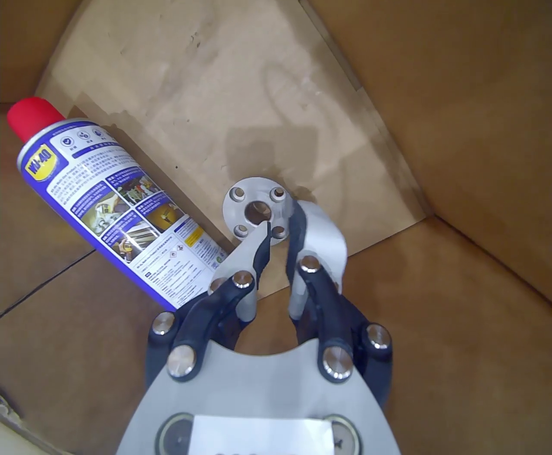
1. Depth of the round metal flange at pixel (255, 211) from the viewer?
17.2 cm.
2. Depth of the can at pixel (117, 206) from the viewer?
12.8 cm.
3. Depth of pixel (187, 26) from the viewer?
12.7 cm.
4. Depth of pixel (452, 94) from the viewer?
6.3 cm.
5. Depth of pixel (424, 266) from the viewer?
12.7 cm.
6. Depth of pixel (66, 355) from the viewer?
11.0 cm.
